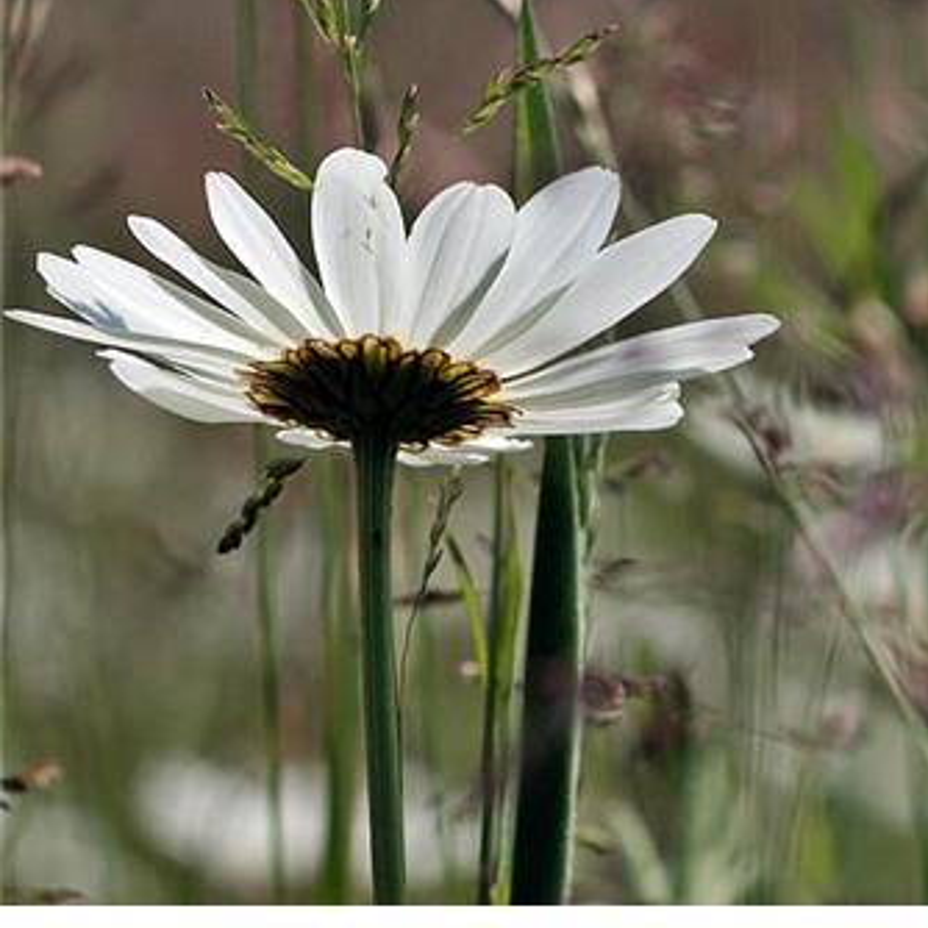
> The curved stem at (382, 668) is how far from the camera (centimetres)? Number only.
24.9
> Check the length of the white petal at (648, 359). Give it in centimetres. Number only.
1.7
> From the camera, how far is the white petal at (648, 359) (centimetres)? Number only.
25.5
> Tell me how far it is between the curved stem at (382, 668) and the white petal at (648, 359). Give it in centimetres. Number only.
2.5
